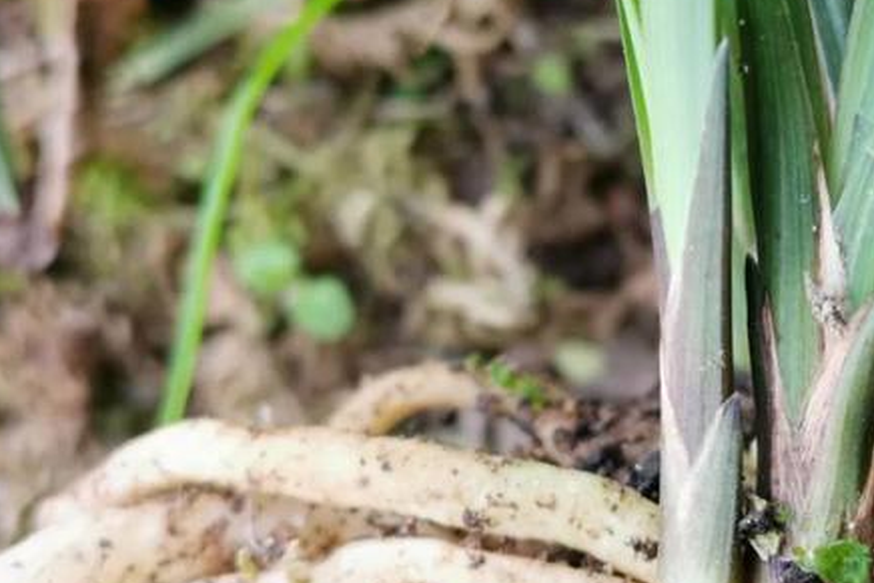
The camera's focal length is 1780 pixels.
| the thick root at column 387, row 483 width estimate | 0.8 centimetres |
